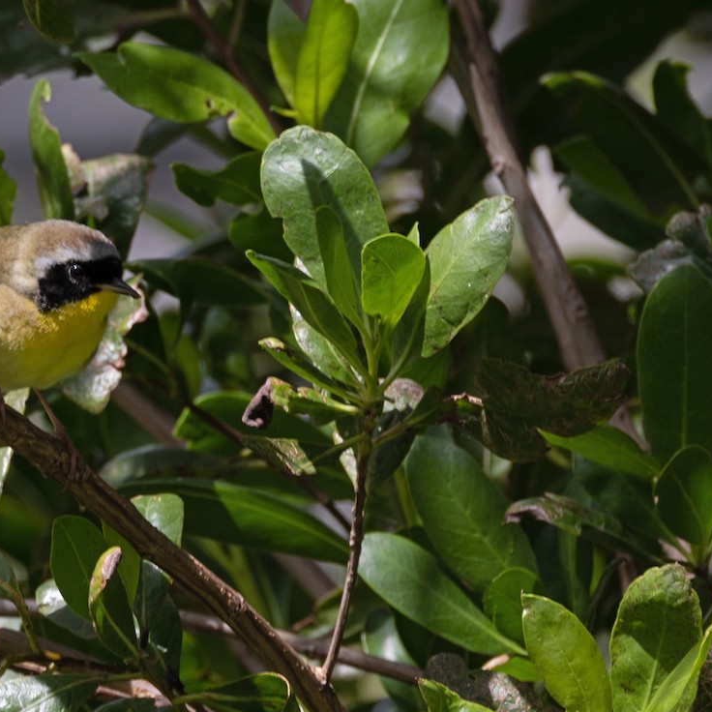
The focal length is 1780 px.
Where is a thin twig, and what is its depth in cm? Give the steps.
Position in the image: (350, 558)
Edges: (329, 679), (369, 442)
Apparent size = √((369 − 329)² + (679 − 442)²) = 240 px
Real size ≈ 6.7 cm
Depth = focal length × real size ÷ apparent size = 1780 × 6.7 ÷ 240 = 49.7 cm
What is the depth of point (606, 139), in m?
0.72
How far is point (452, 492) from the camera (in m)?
0.56
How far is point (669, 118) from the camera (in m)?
0.72
